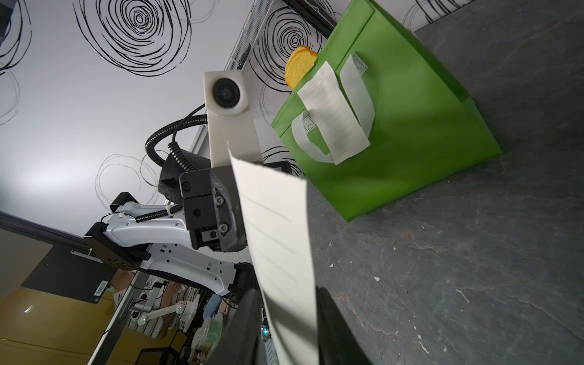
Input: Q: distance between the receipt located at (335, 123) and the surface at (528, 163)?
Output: roughly 8.9 inches
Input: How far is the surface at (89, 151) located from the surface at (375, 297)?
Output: roughly 34.8 inches
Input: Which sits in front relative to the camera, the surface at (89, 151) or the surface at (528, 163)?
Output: the surface at (528, 163)
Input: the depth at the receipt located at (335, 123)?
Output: roughly 12.7 inches
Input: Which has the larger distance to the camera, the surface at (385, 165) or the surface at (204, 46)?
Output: the surface at (204, 46)
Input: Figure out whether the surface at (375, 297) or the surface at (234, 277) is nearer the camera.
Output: the surface at (375, 297)
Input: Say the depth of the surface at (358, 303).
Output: roughly 13.4 inches
